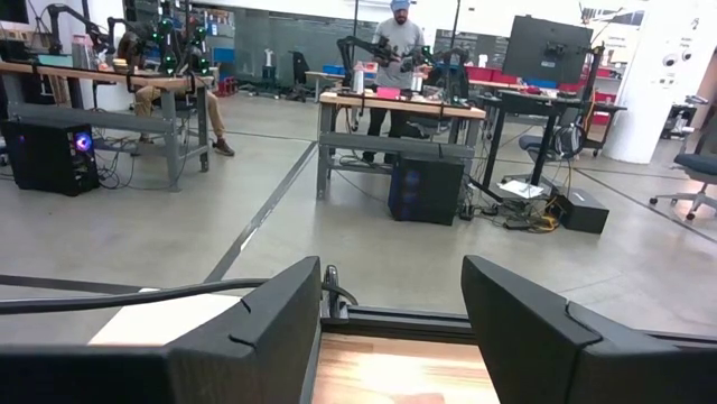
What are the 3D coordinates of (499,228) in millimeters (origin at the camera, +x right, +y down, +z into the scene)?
(1050, 178, 2767)

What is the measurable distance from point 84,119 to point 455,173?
2.66 metres

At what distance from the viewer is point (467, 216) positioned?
2.83m

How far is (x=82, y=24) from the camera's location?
9.134ft

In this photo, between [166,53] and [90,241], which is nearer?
[90,241]

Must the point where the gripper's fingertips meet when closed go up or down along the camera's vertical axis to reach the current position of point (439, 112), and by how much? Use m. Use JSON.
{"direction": "up", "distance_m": 0.610}

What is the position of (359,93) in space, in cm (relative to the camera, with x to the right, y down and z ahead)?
(-1.7, -73.7, 240.3)

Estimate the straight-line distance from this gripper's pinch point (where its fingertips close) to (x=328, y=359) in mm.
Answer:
227

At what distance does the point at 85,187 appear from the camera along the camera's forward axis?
2.55m

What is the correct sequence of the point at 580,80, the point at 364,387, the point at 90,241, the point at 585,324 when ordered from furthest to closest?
the point at 580,80 → the point at 90,241 → the point at 364,387 → the point at 585,324

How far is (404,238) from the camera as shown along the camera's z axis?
2.44 m

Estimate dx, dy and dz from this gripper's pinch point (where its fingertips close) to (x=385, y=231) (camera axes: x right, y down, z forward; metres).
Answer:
(0.157, 0.164, 2.392)

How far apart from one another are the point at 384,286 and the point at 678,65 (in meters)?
4.75

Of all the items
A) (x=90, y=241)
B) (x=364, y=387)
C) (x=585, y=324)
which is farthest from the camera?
(x=90, y=241)

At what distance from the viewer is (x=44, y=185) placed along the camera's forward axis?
2.48 meters

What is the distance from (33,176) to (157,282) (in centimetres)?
157.8

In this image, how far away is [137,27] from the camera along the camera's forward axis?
266.7cm

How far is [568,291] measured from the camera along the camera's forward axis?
2.04 m

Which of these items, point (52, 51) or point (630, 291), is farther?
point (52, 51)

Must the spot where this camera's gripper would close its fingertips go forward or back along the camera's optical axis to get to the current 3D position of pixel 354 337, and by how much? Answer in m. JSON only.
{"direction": "forward", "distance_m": 0.220}

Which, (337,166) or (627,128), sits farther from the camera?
(627,128)

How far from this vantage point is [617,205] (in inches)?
137.51

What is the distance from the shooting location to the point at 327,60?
4921mm

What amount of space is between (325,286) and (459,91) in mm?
2442

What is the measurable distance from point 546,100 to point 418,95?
3.342 ft

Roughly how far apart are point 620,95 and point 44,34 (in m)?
5.91

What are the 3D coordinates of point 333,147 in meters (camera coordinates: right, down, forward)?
(-0.227, -0.460, 2.912)
